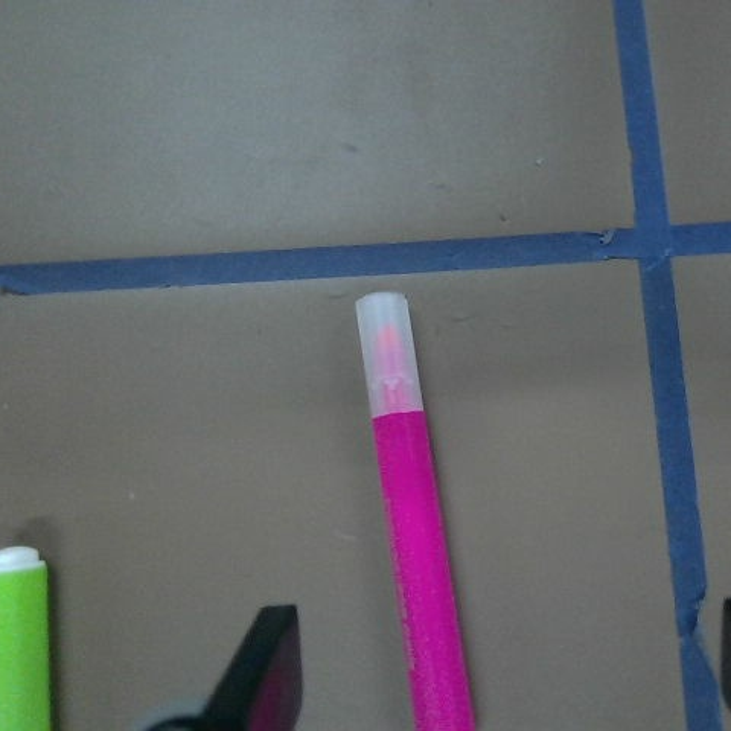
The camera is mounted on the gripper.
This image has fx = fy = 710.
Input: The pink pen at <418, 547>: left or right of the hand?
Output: Left.
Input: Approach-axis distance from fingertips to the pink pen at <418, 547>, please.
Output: Approx. 3.8 centimetres.
